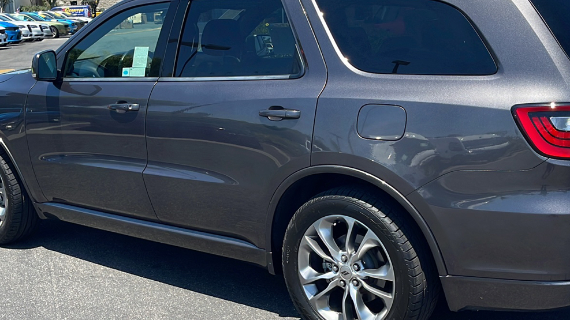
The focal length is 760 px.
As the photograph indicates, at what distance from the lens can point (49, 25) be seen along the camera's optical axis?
4038cm

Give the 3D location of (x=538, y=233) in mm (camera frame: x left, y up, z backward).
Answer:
(-1046, -303, -3101)

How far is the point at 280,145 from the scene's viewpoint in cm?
376

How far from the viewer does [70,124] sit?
4.80m

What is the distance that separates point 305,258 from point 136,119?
4.44 feet

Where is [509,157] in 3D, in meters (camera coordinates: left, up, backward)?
(-0.93, 0.01, -3.11)

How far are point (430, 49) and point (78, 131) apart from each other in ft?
7.80

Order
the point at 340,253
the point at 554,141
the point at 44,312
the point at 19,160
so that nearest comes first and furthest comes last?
1. the point at 554,141
2. the point at 340,253
3. the point at 44,312
4. the point at 19,160

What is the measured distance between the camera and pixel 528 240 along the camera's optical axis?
10.3ft

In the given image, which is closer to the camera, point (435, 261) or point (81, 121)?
point (435, 261)

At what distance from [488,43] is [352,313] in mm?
1476

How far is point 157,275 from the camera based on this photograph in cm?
496

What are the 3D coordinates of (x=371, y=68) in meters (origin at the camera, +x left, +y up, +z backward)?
(-0.41, 0.44, -3.58)

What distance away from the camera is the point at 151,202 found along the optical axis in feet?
14.7

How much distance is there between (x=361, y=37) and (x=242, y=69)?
2.39ft

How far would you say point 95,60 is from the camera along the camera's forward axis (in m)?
4.84

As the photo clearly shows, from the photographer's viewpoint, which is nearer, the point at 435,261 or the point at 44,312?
the point at 435,261

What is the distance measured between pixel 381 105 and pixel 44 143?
8.34 feet

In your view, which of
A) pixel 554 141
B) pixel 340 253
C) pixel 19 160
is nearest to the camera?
pixel 554 141

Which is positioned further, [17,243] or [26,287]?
[17,243]

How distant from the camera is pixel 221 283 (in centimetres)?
477

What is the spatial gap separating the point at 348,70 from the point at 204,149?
0.96 meters

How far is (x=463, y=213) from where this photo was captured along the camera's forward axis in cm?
324
